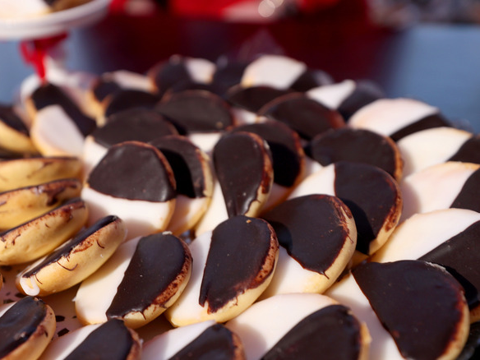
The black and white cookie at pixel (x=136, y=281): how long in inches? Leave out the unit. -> 2.7
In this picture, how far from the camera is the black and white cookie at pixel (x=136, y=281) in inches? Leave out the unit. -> 14.3
